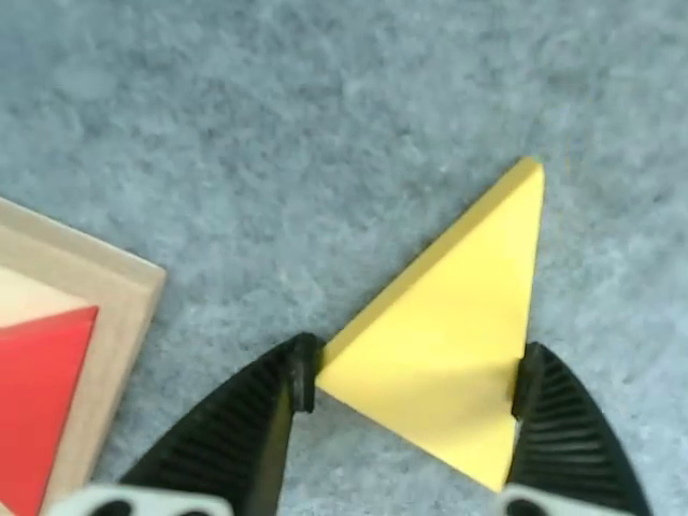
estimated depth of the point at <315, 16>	8.3 cm
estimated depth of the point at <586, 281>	10.6 cm
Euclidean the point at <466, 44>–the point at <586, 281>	5.7 cm
